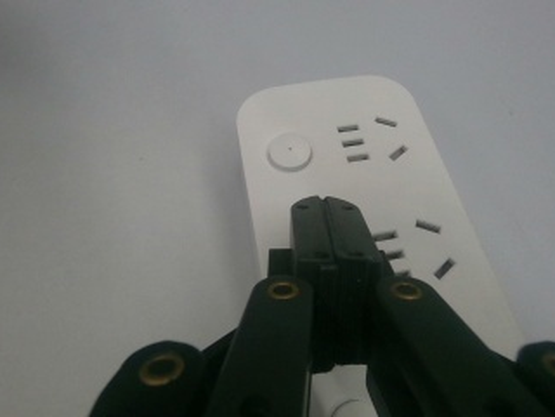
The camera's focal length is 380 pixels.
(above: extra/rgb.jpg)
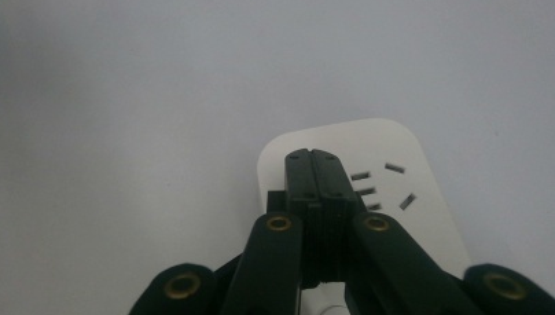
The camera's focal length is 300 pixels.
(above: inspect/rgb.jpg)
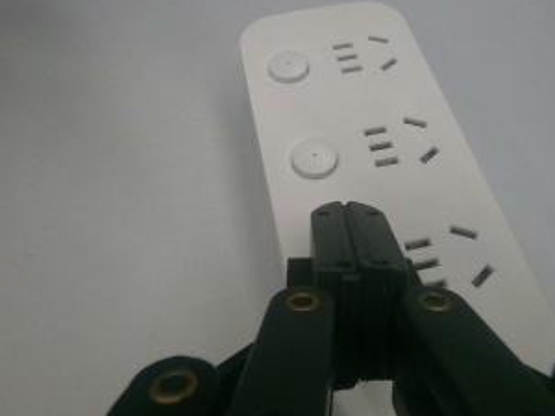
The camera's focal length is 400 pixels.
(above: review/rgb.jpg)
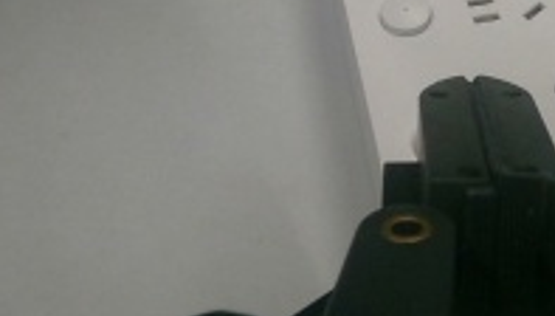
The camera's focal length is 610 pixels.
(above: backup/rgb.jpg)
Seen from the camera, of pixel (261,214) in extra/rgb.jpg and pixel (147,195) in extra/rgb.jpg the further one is pixel (147,195) in extra/rgb.jpg.
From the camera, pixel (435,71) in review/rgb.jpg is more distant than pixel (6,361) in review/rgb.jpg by 0.053 m.
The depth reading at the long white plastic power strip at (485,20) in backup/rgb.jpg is 0.164 m.
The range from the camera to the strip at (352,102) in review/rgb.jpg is 0.141 m.
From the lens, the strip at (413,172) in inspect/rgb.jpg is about 0.118 m away.
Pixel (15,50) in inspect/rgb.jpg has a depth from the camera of 0.181 m.
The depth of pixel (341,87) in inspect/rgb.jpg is 0.176 m.
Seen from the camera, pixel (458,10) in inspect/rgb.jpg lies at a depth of 0.207 m.
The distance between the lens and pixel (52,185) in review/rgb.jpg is 0.170 m.
